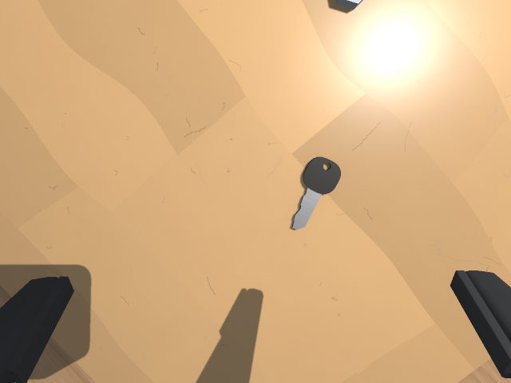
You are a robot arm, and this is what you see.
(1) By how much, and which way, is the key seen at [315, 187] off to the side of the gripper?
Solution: Right by 0.030 m
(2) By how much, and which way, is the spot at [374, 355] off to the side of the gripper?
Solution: Right by 0.066 m
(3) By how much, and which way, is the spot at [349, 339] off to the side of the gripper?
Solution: Right by 0.051 m
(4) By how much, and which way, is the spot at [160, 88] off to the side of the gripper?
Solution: Left by 0.050 m
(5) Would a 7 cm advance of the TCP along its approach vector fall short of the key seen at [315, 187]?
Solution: Yes
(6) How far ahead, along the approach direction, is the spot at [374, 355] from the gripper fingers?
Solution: 0.062 m
